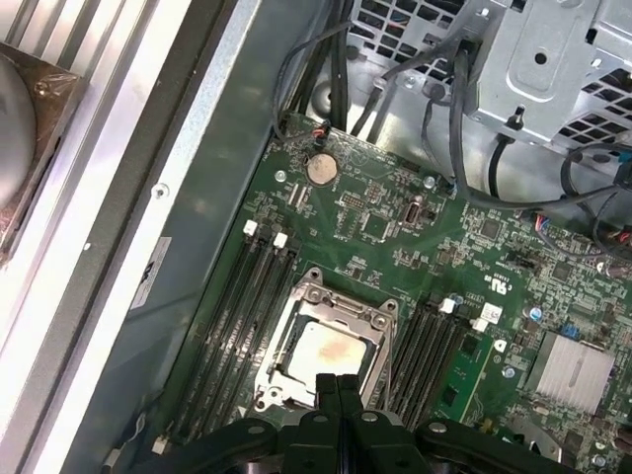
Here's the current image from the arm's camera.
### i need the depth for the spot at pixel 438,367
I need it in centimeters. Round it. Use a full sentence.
The range from the camera to the spot at pixel 438,367 is 26cm.

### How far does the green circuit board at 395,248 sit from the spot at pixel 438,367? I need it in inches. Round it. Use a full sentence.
The real-world distance between the spot at pixel 438,367 and the green circuit board at 395,248 is approximately 3in.

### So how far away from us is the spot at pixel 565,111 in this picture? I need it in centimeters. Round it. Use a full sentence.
In camera coordinates, the spot at pixel 565,111 has a depth of 19cm.

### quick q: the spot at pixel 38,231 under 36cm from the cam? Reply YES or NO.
YES

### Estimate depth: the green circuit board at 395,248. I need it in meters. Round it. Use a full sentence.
Along the camera's viewing axis, the green circuit board at 395,248 is 0.27m out.

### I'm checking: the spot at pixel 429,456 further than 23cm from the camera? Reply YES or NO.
NO

